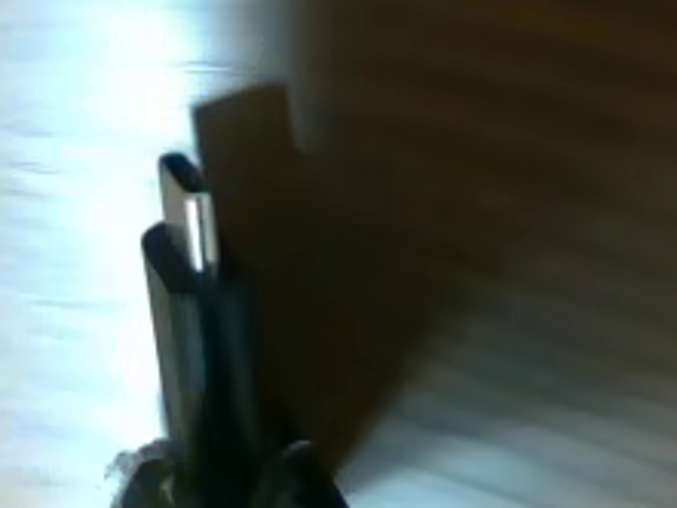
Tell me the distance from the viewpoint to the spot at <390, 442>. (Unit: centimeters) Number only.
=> 9.4
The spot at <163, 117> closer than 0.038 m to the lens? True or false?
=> False.
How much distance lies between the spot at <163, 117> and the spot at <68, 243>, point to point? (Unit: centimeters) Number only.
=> 1.7
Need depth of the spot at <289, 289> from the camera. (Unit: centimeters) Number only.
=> 8.5
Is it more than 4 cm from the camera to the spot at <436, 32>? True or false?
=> True.
